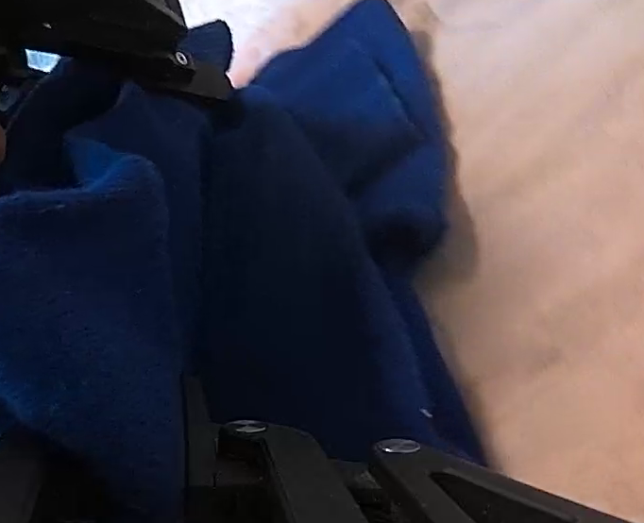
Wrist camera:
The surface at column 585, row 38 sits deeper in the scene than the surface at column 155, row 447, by 9.4 cm.
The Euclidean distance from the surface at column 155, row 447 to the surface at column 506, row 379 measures 7.0 cm.
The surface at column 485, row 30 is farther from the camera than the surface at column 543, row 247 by 7.3 cm.
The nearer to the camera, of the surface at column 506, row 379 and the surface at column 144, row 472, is the surface at column 144, row 472.
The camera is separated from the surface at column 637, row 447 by 10.5 cm.
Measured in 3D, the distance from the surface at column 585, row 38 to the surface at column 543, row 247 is 7.7 cm.
